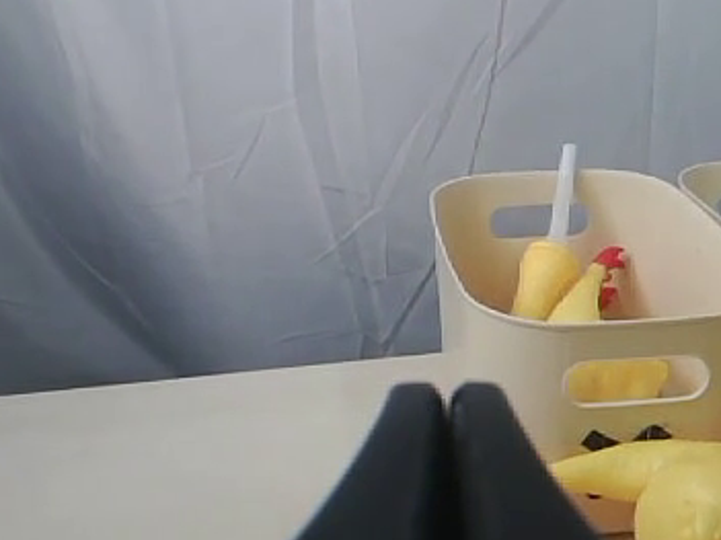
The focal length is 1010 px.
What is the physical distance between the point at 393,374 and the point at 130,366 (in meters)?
0.402

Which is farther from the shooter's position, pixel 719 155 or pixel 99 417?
pixel 719 155

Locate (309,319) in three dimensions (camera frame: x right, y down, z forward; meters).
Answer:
(-0.047, 0.045, 0.958)

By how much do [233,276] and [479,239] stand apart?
28.3 cm

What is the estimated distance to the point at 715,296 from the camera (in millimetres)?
624

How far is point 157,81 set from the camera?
0.851 m

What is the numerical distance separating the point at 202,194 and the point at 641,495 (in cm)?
50.5

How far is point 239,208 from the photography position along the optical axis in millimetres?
905

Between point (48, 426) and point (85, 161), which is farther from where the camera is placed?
point (85, 161)

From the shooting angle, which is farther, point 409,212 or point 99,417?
point 409,212

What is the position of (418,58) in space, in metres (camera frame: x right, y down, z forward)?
(0.048, -0.178, 0.837)

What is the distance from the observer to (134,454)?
27.19 inches

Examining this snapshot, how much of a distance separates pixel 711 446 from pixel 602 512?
0.255ft

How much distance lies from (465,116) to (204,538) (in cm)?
42.2

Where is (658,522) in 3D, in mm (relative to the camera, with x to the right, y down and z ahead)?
(149, 126, 510)

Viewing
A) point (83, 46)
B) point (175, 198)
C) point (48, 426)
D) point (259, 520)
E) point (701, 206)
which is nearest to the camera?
point (259, 520)

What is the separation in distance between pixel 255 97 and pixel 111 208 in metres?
0.181

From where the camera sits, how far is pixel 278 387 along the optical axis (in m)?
0.763

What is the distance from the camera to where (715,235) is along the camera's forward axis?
2.080 feet

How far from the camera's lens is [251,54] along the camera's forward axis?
0.835m

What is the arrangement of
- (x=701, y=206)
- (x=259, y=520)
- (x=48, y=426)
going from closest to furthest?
(x=259, y=520) < (x=701, y=206) < (x=48, y=426)

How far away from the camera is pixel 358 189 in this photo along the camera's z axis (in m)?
0.890

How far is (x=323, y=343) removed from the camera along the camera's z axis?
97.0 centimetres
